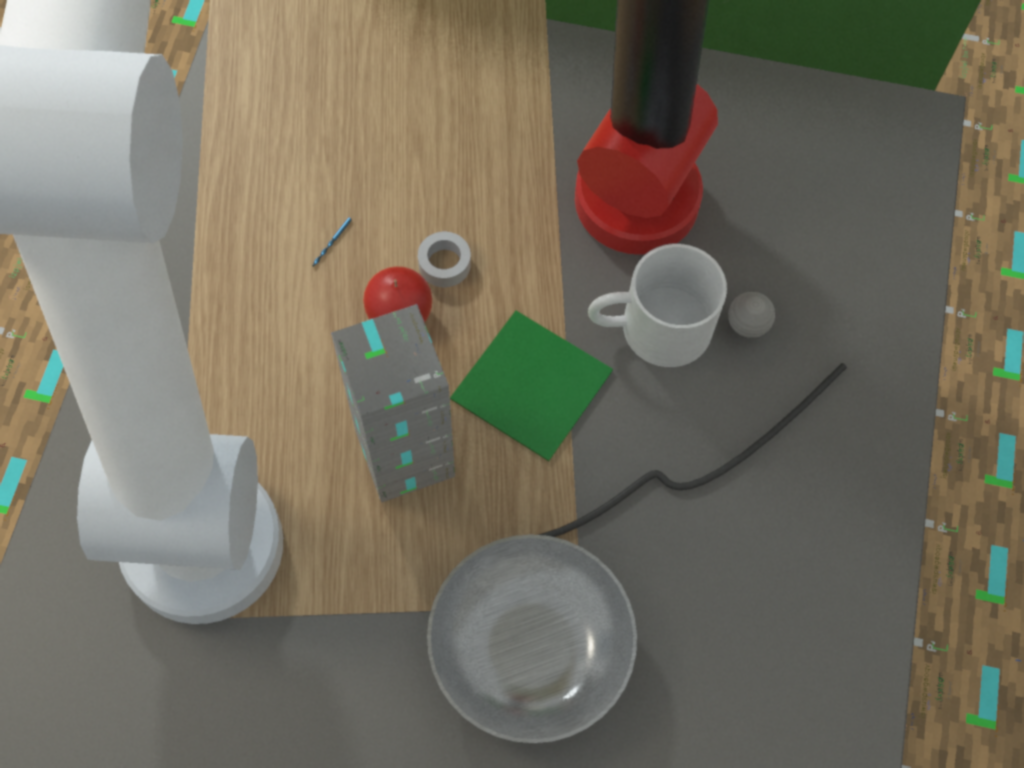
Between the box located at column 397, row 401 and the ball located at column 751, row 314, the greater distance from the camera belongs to the ball.
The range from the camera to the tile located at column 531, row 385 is 122.4 centimetres.
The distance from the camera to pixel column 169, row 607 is 110.6 centimetres.
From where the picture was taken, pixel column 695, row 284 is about 124.4 centimetres away.
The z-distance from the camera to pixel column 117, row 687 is 111.4 centimetres.
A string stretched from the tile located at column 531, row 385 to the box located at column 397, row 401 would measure 25.1 centimetres.
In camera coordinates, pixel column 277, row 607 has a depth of 114.3 centimetres.
